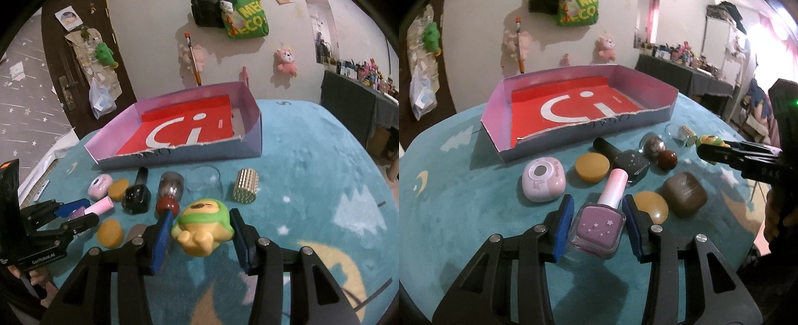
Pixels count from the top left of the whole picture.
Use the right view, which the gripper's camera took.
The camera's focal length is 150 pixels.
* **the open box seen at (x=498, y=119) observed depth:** 20 cm
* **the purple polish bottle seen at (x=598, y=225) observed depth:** 9 cm
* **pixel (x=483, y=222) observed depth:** 12 cm
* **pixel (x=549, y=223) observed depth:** 8 cm
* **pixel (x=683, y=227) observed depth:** 13 cm
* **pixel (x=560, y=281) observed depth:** 9 cm
